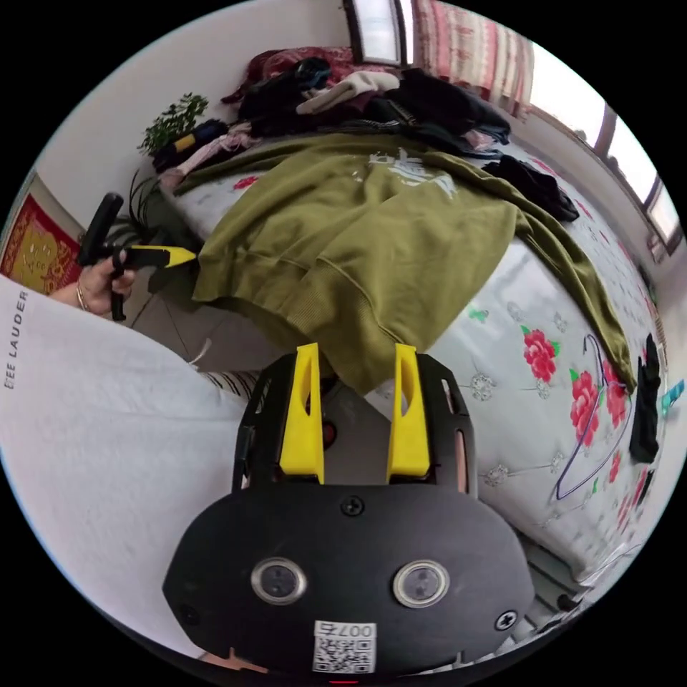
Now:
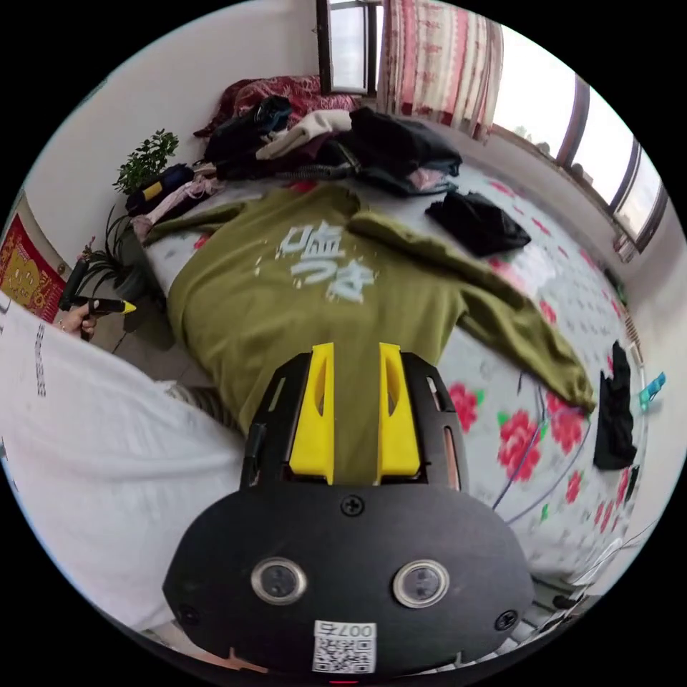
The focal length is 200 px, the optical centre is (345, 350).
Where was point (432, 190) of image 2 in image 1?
[483, 154]
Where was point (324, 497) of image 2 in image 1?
on the gripper
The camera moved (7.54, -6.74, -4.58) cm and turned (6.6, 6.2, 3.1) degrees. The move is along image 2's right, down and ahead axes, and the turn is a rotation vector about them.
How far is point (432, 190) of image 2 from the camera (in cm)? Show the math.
Match in image 1: (483, 154)
Lens distortion: too large to triangulate
Estimated depth ≈ 52.5 cm
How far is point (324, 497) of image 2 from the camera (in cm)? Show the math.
Match in image 1: it moves with the camera, so can't triangulate
Estimated depth ≈ 4.6 cm
